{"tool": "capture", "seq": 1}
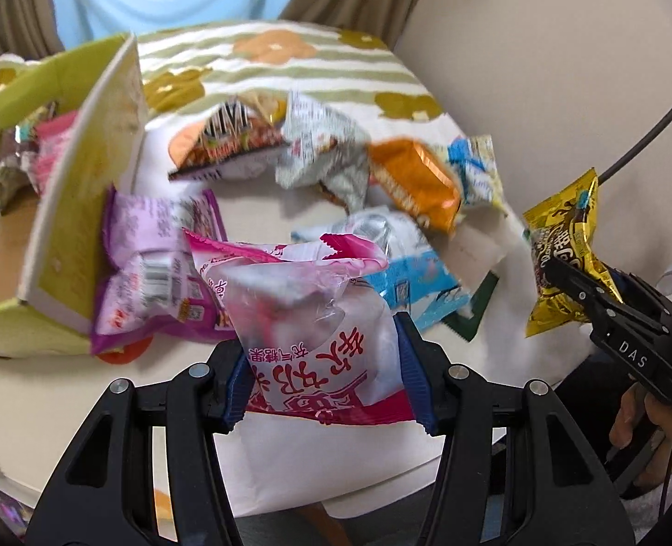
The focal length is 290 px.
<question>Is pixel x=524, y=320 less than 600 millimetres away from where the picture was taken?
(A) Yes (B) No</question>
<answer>A</answer>
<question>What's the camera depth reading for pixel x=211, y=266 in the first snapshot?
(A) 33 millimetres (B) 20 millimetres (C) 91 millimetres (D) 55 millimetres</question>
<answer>C</answer>
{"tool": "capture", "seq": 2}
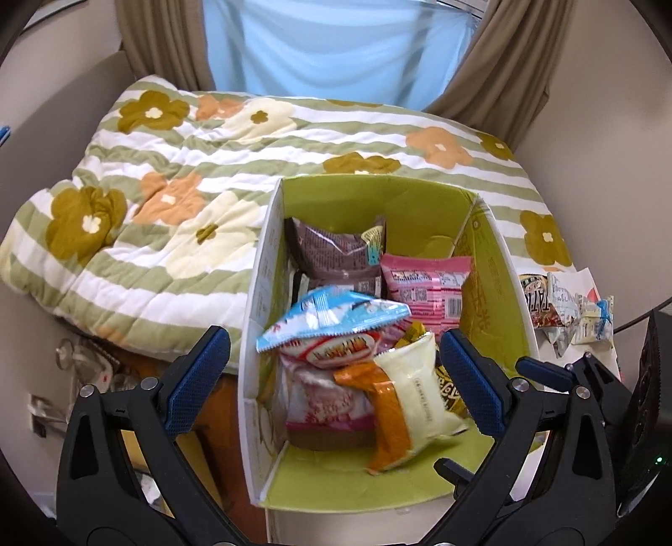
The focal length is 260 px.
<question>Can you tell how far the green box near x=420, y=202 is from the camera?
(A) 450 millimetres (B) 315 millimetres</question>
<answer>B</answer>
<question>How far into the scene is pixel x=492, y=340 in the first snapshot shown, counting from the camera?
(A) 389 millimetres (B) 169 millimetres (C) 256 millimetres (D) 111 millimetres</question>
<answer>C</answer>
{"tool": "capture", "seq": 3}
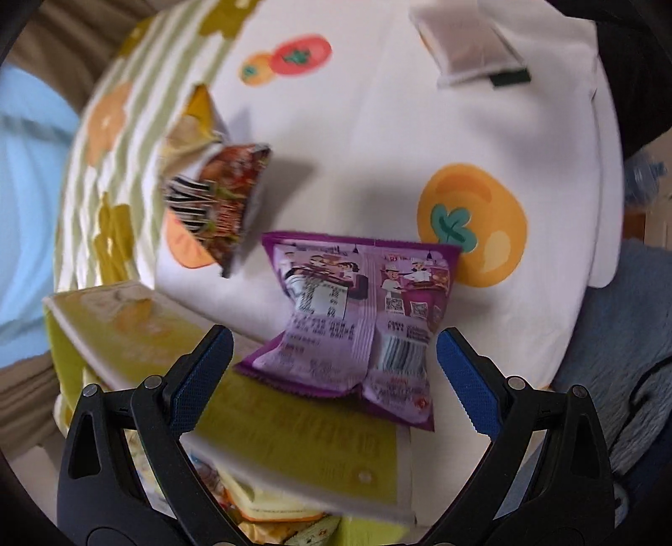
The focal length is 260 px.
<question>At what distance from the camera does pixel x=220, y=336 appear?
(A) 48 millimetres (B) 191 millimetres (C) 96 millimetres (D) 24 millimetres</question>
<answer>C</answer>
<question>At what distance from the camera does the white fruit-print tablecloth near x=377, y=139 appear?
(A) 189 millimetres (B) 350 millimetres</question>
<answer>A</answer>
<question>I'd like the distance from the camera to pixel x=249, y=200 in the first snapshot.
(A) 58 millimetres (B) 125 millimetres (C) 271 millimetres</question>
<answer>C</answer>
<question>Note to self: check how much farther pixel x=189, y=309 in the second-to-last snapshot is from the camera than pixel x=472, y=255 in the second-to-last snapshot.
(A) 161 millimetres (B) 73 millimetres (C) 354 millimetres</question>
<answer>A</answer>
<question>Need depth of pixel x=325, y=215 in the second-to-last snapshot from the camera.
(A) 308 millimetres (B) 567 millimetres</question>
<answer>A</answer>
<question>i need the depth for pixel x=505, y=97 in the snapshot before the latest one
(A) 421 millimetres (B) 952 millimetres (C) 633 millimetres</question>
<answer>B</answer>
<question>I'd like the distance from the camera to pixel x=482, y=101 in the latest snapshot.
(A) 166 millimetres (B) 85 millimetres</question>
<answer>A</answer>
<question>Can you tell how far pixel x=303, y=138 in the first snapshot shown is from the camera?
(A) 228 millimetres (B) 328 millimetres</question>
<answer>A</answer>
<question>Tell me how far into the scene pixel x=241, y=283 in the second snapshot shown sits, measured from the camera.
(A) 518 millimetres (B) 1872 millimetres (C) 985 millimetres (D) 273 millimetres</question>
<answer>A</answer>
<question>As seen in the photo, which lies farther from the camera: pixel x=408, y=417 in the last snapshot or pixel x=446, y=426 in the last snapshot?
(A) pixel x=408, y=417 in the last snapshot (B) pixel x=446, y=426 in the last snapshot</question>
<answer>B</answer>
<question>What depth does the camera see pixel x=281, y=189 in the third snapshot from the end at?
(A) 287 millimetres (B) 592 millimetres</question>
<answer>A</answer>
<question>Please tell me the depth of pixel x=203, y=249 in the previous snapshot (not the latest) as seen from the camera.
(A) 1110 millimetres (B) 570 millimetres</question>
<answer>B</answer>
